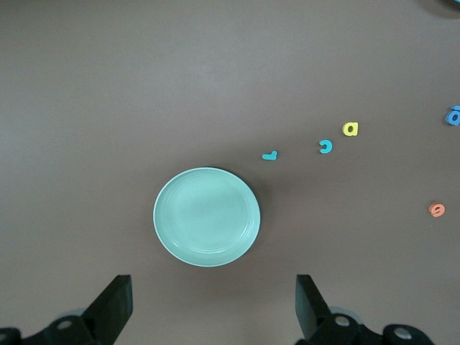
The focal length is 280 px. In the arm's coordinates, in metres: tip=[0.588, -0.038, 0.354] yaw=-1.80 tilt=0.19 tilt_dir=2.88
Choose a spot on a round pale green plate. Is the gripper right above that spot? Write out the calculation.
Round pale green plate: at (206, 212)
Spot straight below the gripper: (227, 155)
Error right in the picture ≈ -0.042 m
Error up in the picture ≈ -0.108 m
Picture right, in the arm's axes = (cos(yaw), sin(yaw)) = (cos(-1.80), sin(-1.80)) = (-0.227, -0.974)
Picture up, in the arm's axes = (-sin(yaw), cos(yaw)) = (0.974, -0.227)
Move = error right × picture right + error up × picture up = -0.042 × (-0.227, -0.974) + (-0.108) × (0.974, -0.227) = (-0.096, 0.065) m
Goal = tip + move = (0.588, -0.038) + (-0.096, 0.065) = (0.492, 0.027) m
Length of the move = √((-0.096)² + 0.065²) = 0.116 m
Lined up (within 0.02 m)? 0.116 ≥ 0.02, so no
